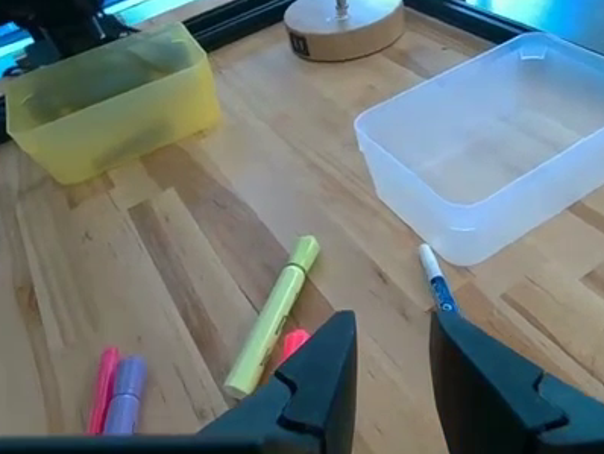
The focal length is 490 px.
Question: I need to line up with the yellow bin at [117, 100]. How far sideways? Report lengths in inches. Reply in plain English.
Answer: To line the gripper up with the yellow bin at [117, 100], it needs to move 8.7 in to the left.

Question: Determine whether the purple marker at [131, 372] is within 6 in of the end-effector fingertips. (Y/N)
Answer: N.

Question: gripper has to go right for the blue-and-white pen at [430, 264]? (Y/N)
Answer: Y.

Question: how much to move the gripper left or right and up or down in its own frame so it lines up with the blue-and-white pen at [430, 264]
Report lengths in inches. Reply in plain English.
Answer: To line the gripper up with the blue-and-white pen at [430, 264] in its own frame, it should move 1.6 in to the right and 2.9 in down.

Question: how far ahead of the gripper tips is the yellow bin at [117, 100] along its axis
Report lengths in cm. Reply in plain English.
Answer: Along the tool axis, the yellow bin at [117, 100] sits beyond the tool tip by 35.7 cm.

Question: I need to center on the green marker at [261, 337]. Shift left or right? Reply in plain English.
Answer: Compared with the jaws, the green marker at [261, 337] is off to the left.

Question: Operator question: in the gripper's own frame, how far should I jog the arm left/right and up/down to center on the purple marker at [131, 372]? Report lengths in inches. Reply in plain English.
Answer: To line the gripper up with the purple marker at [131, 372] in its own frame, it should move 5.8 in to the left and 4.9 in down.

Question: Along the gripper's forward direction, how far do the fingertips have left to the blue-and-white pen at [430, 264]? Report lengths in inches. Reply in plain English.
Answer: Ignoring sideways offset, the blue-and-white pen at [430, 264] is ahead of the fingertips along the gripper's pointing direction by 8.2 in.

